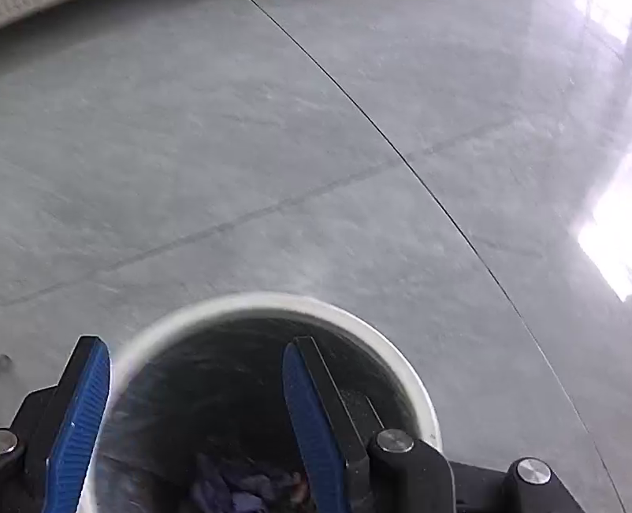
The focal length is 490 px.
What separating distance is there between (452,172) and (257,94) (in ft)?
1.370

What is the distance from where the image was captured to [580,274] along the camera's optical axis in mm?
683

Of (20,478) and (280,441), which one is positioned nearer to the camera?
(20,478)

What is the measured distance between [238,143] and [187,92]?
0.210 meters

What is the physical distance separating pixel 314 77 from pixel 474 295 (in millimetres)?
561

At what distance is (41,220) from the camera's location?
2.471 ft

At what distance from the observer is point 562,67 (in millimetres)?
1002

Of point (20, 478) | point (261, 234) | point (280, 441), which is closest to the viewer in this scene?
point (20, 478)

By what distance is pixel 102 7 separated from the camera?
1.230 m

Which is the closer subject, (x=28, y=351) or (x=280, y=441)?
(x=280, y=441)

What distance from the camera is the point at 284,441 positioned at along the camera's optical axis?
0.463 meters

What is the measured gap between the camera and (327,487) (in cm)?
8.0

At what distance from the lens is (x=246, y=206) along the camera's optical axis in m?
0.765

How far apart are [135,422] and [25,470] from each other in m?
0.323

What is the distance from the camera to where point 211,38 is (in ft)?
3.516

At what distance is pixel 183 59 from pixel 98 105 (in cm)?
22.6

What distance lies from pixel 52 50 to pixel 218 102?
1.991 ft

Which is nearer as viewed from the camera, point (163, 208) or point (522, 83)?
point (163, 208)

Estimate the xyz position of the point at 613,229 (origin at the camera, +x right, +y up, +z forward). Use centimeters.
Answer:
(52.8, 3.6, 73.1)

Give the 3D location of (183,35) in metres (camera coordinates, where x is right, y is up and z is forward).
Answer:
(-0.312, 0.553, 1.091)

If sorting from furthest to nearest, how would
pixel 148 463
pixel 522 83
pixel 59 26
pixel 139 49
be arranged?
1. pixel 59 26
2. pixel 139 49
3. pixel 522 83
4. pixel 148 463

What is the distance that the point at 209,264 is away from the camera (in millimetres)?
701

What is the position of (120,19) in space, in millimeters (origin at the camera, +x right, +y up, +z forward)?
(-525, 675, 1171)
